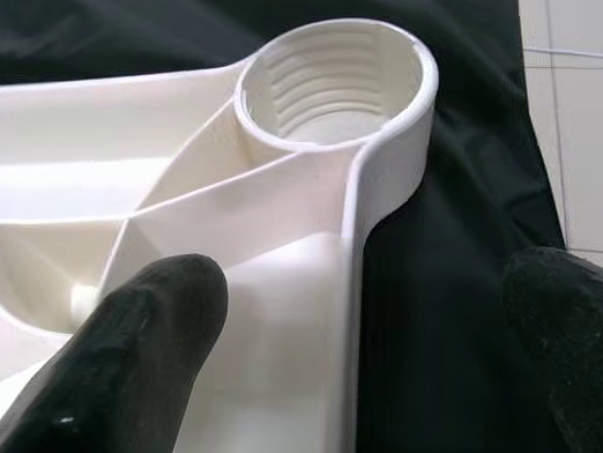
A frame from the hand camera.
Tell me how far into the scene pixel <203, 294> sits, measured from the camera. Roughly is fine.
Approximately 94 mm.
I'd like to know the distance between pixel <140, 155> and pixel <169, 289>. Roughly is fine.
Best guess: 96 mm.
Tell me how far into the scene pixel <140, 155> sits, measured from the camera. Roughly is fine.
It's about 163 mm away.
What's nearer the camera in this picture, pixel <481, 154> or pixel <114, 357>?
That's pixel <114, 357>.
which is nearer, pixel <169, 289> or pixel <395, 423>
The closer one is pixel <169, 289>.
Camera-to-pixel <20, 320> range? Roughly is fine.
I'd say 118 mm.
